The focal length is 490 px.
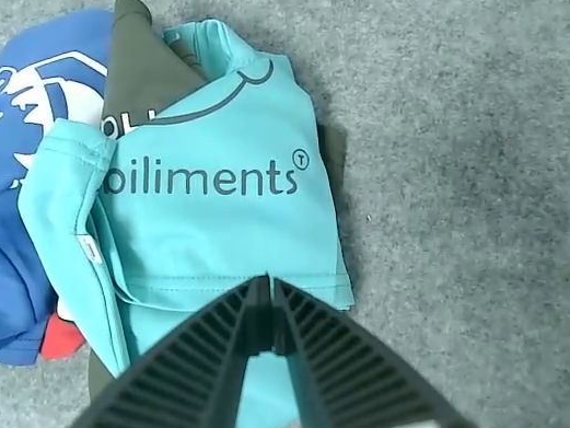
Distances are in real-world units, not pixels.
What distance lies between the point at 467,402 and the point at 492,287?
6.6cm

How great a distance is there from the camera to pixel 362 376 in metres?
0.094

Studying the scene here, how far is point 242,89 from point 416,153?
4.53 inches

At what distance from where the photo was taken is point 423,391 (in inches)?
3.48

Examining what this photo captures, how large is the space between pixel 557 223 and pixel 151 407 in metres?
0.267

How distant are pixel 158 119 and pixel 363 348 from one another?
0.183 m

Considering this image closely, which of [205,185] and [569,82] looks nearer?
[205,185]

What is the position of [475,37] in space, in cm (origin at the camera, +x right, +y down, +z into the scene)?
(11.8, -10.9, 30.3)

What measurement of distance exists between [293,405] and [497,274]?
0.451 ft

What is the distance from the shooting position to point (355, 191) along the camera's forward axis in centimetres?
30.3

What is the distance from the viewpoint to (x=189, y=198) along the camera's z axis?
25.2 cm

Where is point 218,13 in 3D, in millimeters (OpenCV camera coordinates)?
(-45, -135, 333)

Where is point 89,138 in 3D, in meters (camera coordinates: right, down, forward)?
(-0.094, -0.036, 0.240)

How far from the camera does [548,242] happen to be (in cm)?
28.1

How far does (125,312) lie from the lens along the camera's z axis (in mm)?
252

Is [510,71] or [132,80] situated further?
[510,71]

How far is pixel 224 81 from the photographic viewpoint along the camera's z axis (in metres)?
0.254

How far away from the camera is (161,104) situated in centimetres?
25.3

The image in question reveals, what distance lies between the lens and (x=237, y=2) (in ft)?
1.090

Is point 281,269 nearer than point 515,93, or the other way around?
point 281,269

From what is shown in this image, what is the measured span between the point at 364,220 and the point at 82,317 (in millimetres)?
164
